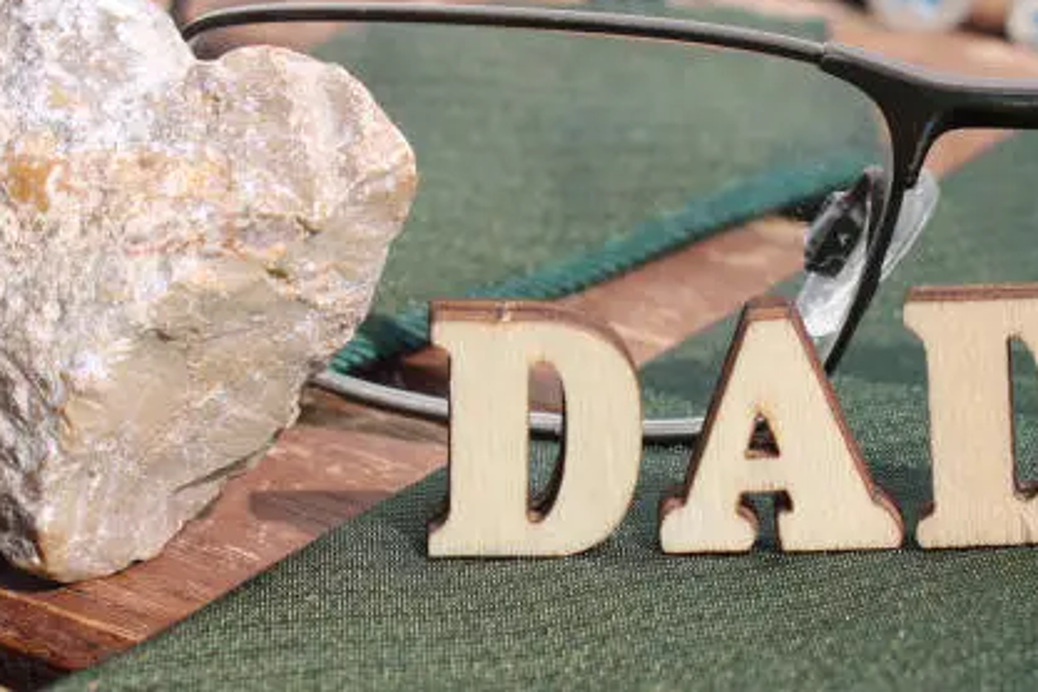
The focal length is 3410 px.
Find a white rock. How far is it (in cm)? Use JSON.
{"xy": [123, 262], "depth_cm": 25.1}
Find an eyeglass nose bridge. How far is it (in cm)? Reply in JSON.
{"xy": [1019, 103], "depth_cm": 26.7}
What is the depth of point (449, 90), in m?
0.351
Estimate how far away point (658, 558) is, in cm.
25.9
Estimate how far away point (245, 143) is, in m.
0.256
